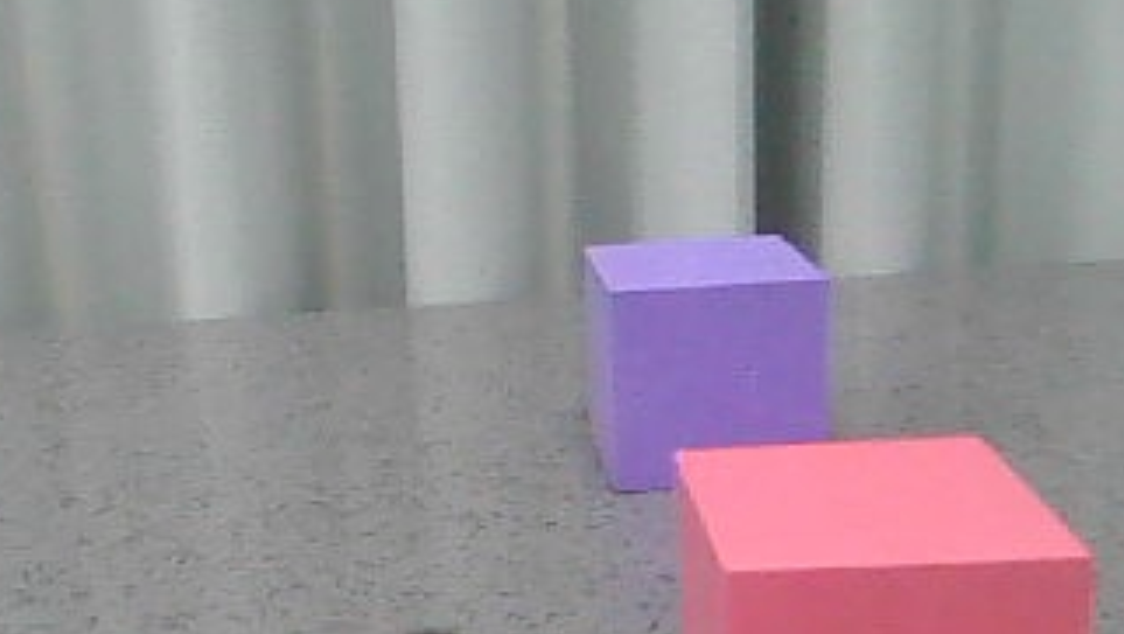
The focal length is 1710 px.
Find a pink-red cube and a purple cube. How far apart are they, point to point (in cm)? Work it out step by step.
Pink-red cube: at (891, 604), depth ≈ 28.3 cm
Purple cube: at (712, 327), depth ≈ 48.0 cm
Difference in the image plane ≈ 5.1 cm
Depth difference = 48.0 − 28.3 = 19.7 cm
Straight-line distance = √(difference in the image plane² + depth difference²) = √(5.1² + 19.7²) = 20.3 cm
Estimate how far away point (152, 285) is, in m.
0.730
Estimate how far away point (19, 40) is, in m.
0.711
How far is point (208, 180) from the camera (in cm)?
70.1
